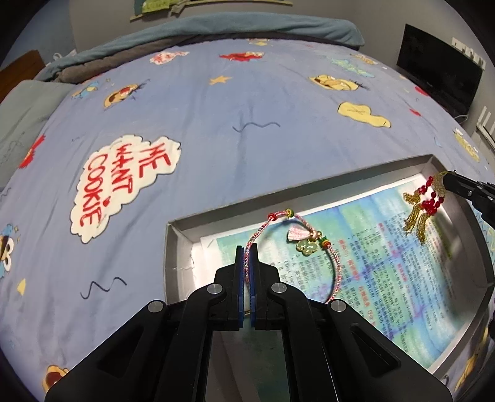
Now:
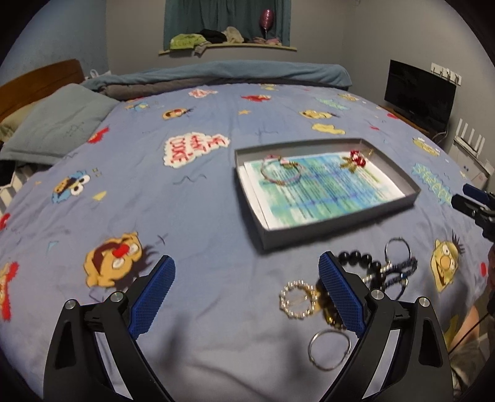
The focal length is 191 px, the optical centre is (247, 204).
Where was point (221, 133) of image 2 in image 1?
[170, 133]
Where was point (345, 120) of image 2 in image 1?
[377, 95]
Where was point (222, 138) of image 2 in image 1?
[167, 146]
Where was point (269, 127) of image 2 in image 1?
[260, 111]
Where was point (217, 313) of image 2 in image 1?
out of view
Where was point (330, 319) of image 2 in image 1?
out of view
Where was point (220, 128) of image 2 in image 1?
[171, 121]
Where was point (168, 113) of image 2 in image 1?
[112, 97]
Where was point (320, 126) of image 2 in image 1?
[351, 108]
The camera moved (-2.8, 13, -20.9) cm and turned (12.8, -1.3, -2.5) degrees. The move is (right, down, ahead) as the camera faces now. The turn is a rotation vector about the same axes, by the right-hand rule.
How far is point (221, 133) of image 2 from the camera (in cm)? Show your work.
Same point in image 1: (170, 133)
Lens distortion: too large to triangulate
Depth ≈ 44.4 cm
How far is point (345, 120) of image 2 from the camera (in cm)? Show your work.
Same point in image 1: (377, 95)
Lens distortion: too large to triangulate
Depth ≈ 54.4 cm
